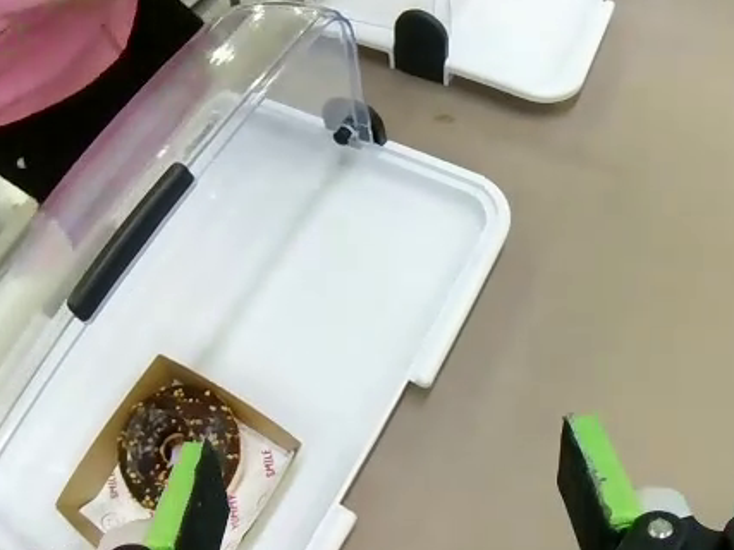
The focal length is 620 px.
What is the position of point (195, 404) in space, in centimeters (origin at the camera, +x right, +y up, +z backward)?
(-12.0, -9.1, -41.6)

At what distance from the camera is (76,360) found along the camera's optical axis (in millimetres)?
471

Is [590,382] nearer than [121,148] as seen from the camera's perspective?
No

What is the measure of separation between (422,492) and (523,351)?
130 mm

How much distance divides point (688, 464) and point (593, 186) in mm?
251

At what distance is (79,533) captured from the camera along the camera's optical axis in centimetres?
38.3

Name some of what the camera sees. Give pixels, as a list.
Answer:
- chocolate donut (177,437)

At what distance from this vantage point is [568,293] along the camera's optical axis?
0.475 meters

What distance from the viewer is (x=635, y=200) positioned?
1.673 ft

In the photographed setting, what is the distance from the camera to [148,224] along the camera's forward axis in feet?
0.973

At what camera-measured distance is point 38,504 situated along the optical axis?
41.4 cm

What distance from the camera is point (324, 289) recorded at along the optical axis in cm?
48.5

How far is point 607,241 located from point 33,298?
0.428m

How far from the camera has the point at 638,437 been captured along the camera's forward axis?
0.418 metres

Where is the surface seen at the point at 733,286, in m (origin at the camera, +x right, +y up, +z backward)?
(0.311, -0.012, -0.466)

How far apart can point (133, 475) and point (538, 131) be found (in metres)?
0.450

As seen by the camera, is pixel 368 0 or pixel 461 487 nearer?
pixel 461 487

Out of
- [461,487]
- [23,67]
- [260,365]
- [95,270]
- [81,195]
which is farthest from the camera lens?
[23,67]
